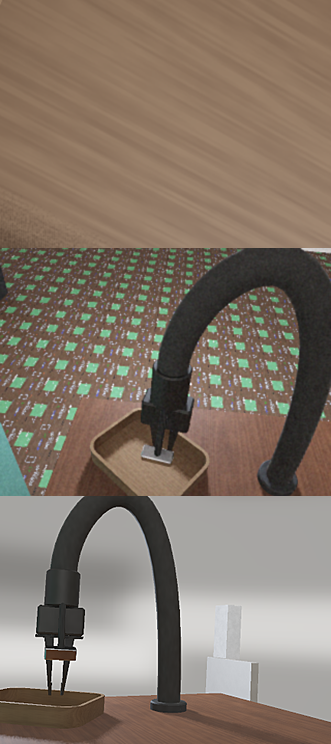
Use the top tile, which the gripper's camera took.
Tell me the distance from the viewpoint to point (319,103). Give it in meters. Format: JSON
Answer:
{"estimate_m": 0.116}
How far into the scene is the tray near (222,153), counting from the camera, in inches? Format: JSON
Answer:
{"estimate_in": 4.8}
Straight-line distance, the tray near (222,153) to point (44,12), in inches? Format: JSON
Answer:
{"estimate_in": 2.3}
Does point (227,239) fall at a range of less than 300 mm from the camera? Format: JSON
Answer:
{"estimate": true}
